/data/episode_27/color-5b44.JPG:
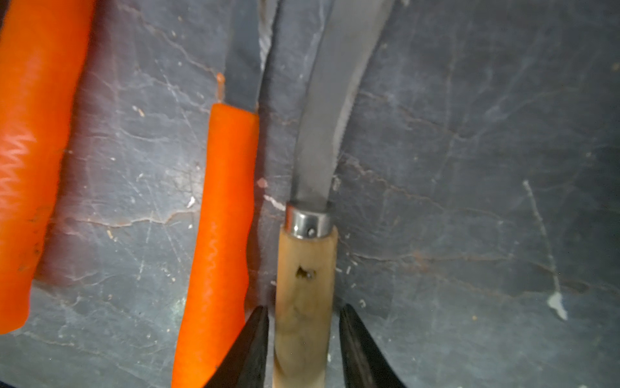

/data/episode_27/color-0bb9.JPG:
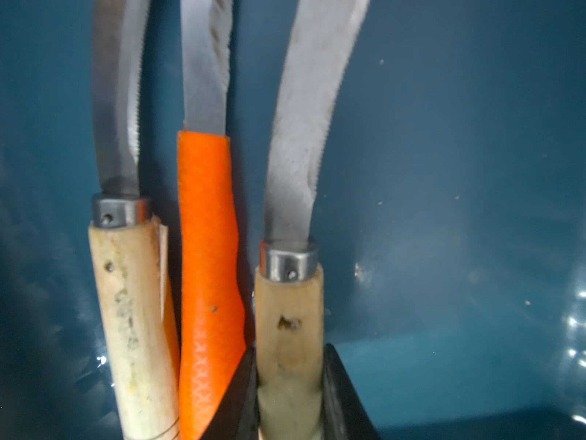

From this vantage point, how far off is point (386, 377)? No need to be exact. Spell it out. Eleven centimetres
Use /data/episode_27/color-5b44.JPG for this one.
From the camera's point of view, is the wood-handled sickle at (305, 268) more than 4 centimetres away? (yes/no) Yes
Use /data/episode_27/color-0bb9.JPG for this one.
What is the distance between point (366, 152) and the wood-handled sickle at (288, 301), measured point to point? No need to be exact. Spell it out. Five centimetres
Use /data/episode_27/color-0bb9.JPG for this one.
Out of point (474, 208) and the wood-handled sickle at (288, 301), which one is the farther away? Point (474, 208)
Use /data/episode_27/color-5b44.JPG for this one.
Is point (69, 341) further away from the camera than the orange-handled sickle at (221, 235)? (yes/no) Yes
